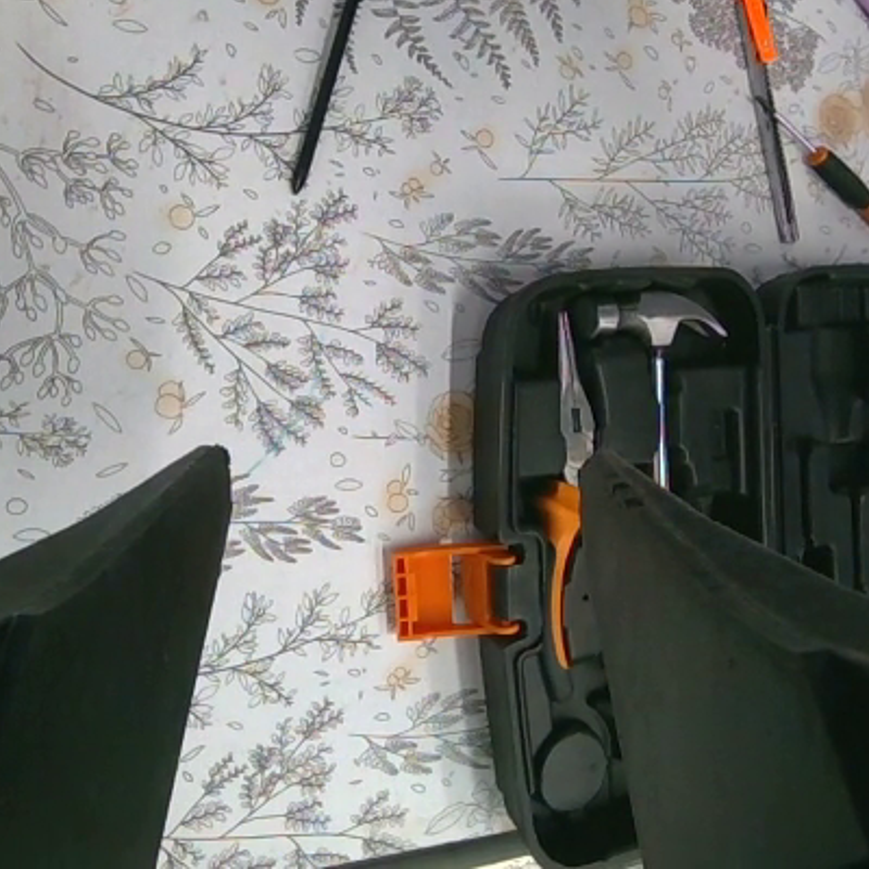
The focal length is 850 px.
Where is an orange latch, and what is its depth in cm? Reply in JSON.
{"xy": [429, 574], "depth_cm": 34.5}
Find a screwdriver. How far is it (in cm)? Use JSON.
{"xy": [830, 168], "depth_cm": 44.4}
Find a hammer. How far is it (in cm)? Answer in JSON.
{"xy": [657, 316], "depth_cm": 37.3}
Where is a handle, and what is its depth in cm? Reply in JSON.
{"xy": [559, 505], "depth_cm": 35.1}
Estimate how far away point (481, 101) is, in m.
0.364
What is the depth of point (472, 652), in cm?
36.3
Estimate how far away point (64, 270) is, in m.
0.293
